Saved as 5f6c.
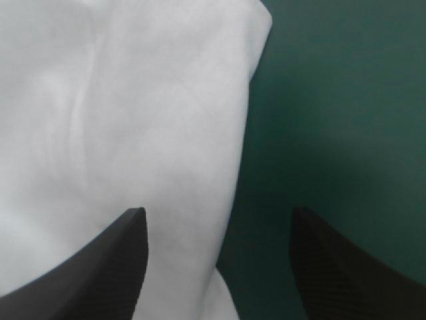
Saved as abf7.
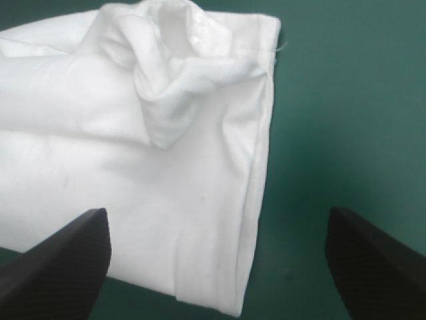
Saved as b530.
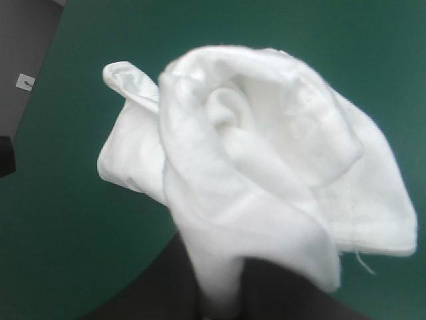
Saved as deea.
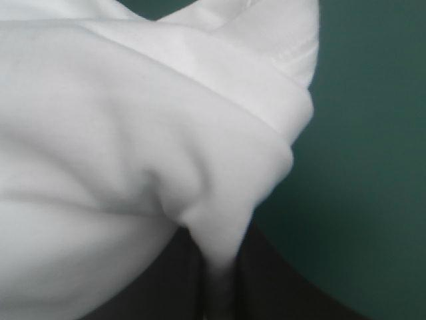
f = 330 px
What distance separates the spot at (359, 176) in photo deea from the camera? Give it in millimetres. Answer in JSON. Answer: {"result_mm": 149}
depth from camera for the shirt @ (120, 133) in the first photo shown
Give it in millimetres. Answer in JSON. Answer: {"result_mm": 159}
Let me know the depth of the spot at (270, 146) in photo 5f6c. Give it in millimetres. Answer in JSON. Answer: {"result_mm": 150}
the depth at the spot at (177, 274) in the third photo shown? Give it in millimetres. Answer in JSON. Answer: {"result_mm": 77}
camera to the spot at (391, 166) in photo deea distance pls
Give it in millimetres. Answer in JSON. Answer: {"result_mm": 147}
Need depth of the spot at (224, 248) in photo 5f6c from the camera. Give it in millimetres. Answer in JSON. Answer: {"result_mm": 162}
